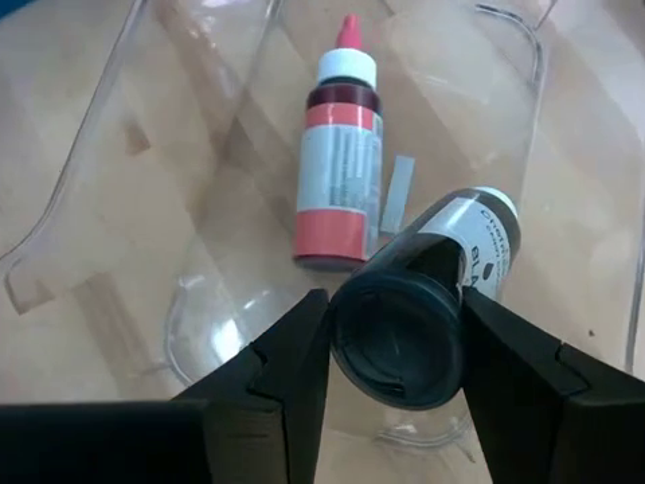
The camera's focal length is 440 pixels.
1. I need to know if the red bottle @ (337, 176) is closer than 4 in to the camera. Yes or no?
No
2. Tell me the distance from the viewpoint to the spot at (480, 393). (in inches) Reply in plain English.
The z-distance from the camera to the spot at (480, 393) is 3.3 in.
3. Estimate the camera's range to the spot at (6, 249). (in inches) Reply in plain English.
The estimated depth of the spot at (6, 249) from the camera is 8.4 in.
